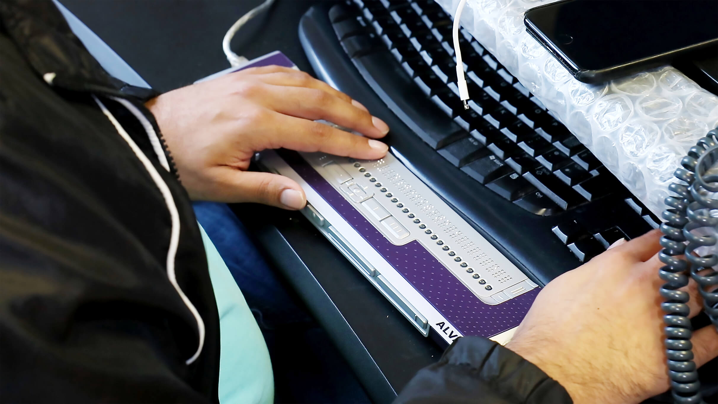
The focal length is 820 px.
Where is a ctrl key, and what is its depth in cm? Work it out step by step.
Position in the image: (538, 204)
Opposite edges: (516, 199), (561, 210)
Size in pixels = √((561 - 516)² + (210 - 199)²) = 46 px
True size ≈ 3.5 cm
Depth = focal length · true size / size in pixels = 820 · 3.5 / 46 = 62.4 cm
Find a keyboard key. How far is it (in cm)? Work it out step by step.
Position in the image: (554, 188)
Opposite edges: (528, 171), (578, 204)
Size in pixels = √((578 - 528)² + (204 - 171)²) = 60 px
True size ≈ 4.5 cm
Depth = focal length · true size / size in pixels = 820 · 4.5 / 60 = 61.5 cm
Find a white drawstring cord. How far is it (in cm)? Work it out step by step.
Position in the image: (174, 221)
Opposite edges: (96, 97), (204, 344)
Size in pixels = √((204 - 96)² + (344 - 97)²) = 270 px
True size ≈ 17.9 cm
Depth = focal length · true size / size in pixels = 820 · 17.9 / 270 = 54.4 cm
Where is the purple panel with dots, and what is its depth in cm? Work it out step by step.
Position in the image: (423, 267)
Opposite edges: (280, 153), (511, 328)
Size in pixels = √((511 - 280)² + (328 - 153)²) = 290 px
True size ≈ 20.6 cm
Depth = focal length · true size / size in pixels = 820 · 20.6 / 290 = 58.2 cm
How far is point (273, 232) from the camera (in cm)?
65.6
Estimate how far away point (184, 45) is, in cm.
79.3
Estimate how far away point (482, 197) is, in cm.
63.8
